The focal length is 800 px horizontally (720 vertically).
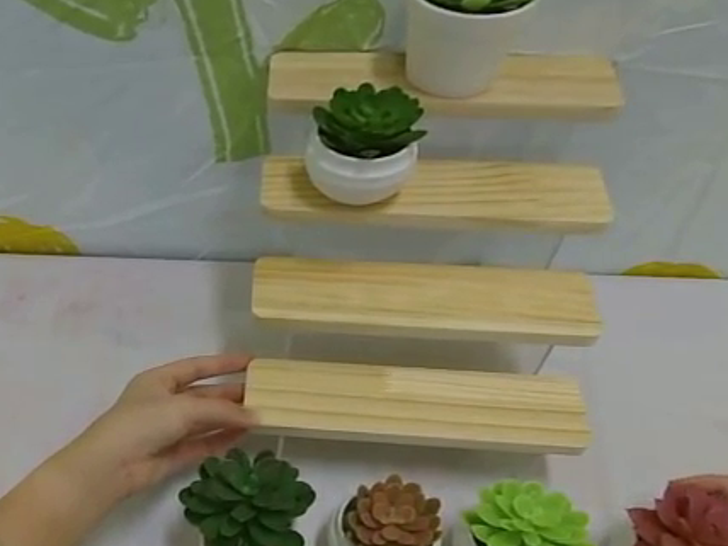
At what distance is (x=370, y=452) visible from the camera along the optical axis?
0.510m

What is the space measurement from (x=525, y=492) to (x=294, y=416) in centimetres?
13.2

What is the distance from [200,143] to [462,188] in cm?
18.5

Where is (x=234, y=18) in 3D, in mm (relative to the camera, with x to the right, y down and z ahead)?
(-79, -168, 498)

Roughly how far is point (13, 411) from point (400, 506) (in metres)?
0.274

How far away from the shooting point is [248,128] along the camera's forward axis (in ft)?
1.860

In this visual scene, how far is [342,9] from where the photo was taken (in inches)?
19.91

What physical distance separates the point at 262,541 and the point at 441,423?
0.137m

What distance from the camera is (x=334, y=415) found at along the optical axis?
0.474 metres

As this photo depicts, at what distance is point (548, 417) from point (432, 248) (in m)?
0.204

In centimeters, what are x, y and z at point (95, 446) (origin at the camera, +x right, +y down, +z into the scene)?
(-13.8, 9.9, 39.2)

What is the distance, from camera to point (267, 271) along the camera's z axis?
501 millimetres

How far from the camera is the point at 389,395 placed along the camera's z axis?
0.491 m

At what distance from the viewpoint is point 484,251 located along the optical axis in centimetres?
66.8

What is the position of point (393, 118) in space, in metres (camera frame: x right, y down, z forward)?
(0.014, -0.090, 0.456)

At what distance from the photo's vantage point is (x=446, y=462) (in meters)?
0.516

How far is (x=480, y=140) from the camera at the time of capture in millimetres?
582

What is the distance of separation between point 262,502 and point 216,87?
11.71 inches
